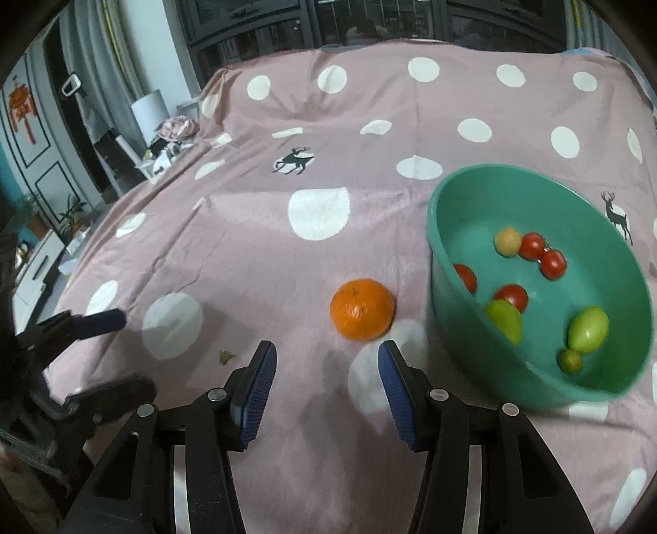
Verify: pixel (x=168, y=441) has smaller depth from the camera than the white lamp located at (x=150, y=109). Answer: Yep.
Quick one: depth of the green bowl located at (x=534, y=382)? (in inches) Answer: Approx. 3.0 in.
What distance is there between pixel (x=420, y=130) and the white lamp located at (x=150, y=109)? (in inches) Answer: Approx. 45.0 in.
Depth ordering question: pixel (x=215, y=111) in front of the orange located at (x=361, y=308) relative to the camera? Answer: Nope.
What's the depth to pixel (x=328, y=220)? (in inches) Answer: Approx. 10.1 in.
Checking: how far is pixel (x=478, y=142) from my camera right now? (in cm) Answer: Approx. 35.0 cm.
